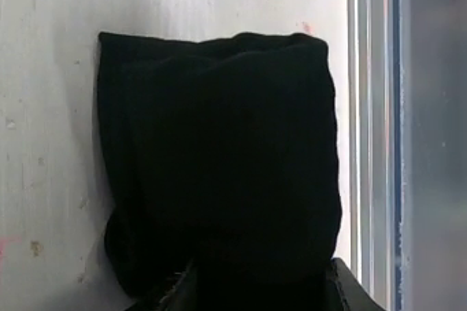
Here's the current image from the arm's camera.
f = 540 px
Moving straight along its axis, the tool tip reaches the level of the black cloth @ 219,129 after 1 centimetre.
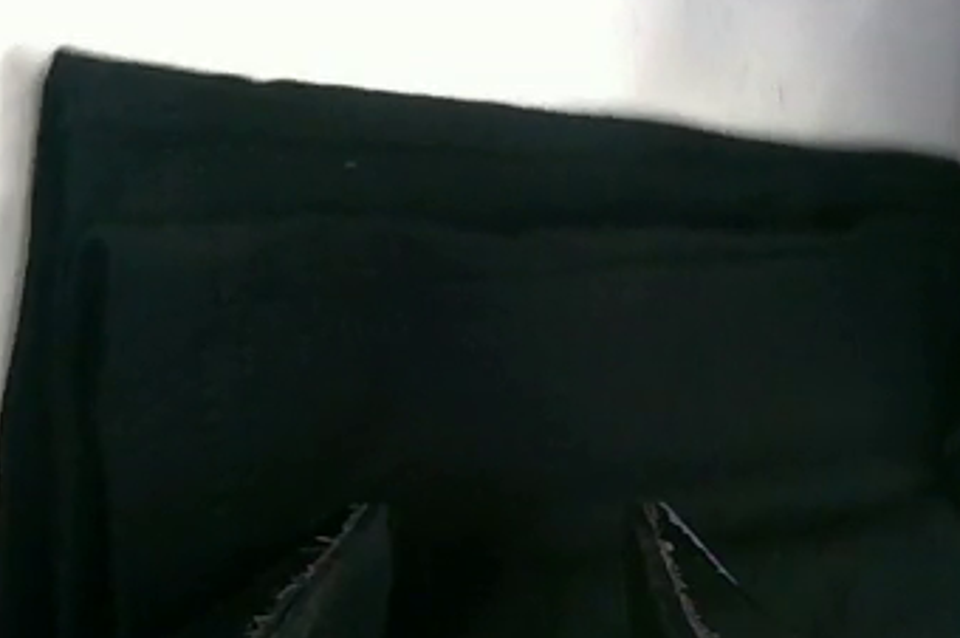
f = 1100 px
Moving straight along its axis, the tool tip reaches the level of the black cloth @ 518,328 after 3 centimetres.
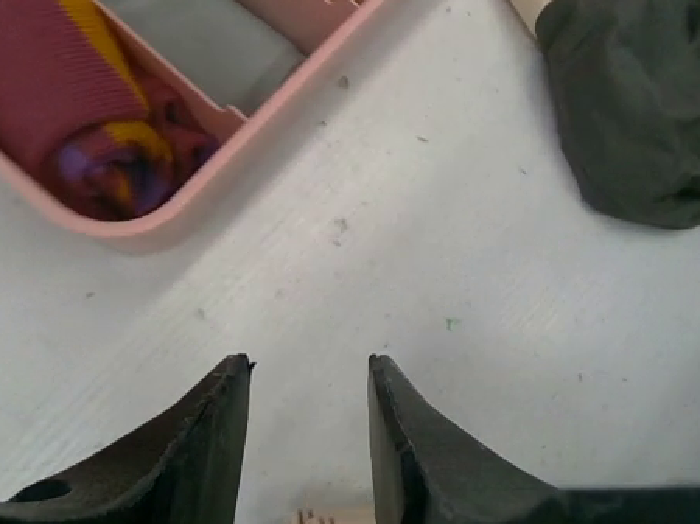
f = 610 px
Moving straight along its axis, the tool tip reaches the level of the black cloth @ 688,48 after 22 centimetres.
